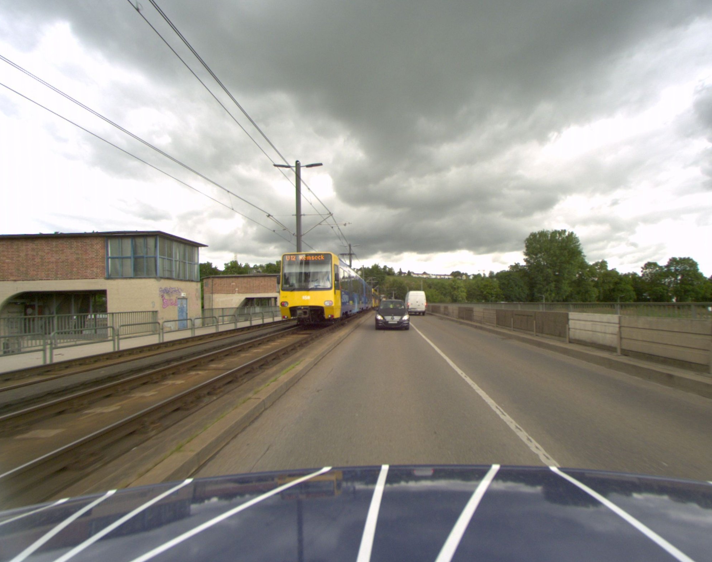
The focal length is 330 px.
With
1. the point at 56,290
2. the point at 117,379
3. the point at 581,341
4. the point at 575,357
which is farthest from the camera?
the point at 56,290

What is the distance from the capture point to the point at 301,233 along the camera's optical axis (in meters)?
19.9

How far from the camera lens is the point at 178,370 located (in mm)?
7001

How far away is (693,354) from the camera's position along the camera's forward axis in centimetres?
493

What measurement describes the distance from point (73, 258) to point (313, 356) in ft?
57.2

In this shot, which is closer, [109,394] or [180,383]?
[109,394]

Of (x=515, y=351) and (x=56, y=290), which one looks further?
(x=56, y=290)

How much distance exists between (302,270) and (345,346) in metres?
4.86

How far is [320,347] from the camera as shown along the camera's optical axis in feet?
34.2

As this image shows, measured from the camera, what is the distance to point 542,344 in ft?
32.3

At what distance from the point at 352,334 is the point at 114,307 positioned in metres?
13.1

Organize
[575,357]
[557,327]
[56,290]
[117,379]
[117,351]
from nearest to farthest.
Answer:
[117,379] < [575,357] < [557,327] < [117,351] < [56,290]

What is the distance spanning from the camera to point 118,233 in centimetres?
1859

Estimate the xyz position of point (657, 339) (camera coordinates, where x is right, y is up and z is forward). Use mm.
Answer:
(5818, -1123, 5698)

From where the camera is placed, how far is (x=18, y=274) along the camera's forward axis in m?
19.4

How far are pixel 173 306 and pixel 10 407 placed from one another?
1577cm

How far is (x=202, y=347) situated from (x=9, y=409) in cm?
631

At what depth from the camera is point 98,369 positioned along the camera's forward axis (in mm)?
8748

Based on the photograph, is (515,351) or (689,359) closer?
(689,359)

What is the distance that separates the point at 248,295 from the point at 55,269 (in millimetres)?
27413

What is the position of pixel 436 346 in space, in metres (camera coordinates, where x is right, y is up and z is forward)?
(2.86, -2.30, 11.09)

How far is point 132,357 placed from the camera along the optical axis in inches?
397

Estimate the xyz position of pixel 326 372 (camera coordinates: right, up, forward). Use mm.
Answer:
(-650, -2145, 7627)
